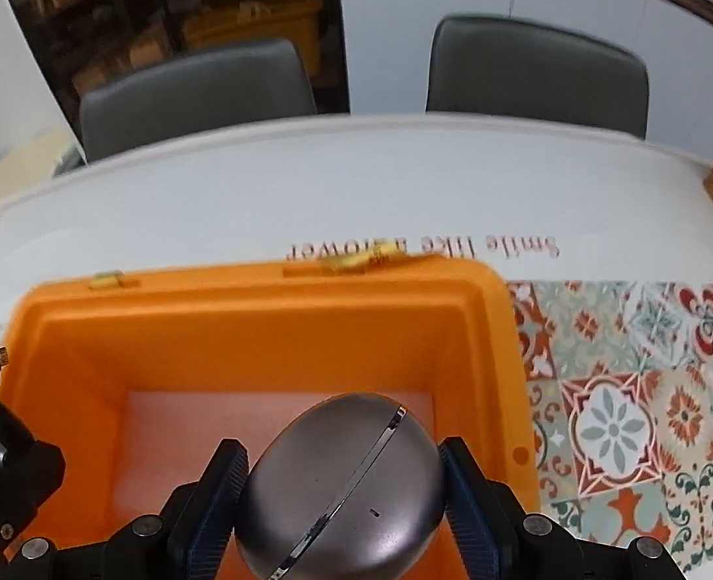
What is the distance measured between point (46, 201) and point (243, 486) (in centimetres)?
65.6

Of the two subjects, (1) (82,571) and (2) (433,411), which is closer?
(1) (82,571)

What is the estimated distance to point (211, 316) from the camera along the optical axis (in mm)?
206

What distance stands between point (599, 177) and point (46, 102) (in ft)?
5.638

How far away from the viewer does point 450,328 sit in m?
0.214

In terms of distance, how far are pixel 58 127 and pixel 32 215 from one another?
1.114 metres

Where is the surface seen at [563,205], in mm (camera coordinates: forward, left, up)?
(425, -241, 105)

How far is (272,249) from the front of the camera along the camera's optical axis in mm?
400

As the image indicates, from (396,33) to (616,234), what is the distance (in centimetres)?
69.8

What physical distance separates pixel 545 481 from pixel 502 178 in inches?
13.32

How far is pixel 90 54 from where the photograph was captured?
0.883 metres

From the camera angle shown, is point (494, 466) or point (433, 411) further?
point (433, 411)

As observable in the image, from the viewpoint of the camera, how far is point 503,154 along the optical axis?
48.0cm

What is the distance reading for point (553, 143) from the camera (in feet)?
1.635

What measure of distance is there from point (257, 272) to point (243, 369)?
0.093m

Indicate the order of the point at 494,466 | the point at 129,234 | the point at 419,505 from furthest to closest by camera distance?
the point at 129,234
the point at 494,466
the point at 419,505

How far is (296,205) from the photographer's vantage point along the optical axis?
17.09 inches

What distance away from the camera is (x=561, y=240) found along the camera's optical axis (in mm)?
393

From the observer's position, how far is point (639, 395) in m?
0.290

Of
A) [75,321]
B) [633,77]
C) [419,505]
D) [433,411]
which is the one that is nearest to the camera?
[419,505]

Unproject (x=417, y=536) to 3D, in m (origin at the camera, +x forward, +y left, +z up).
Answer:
(0.084, -0.015, -0.059)

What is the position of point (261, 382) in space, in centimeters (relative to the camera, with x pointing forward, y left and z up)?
(27.7, 6.7, -6.5)

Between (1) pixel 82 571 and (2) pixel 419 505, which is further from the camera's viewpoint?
(2) pixel 419 505
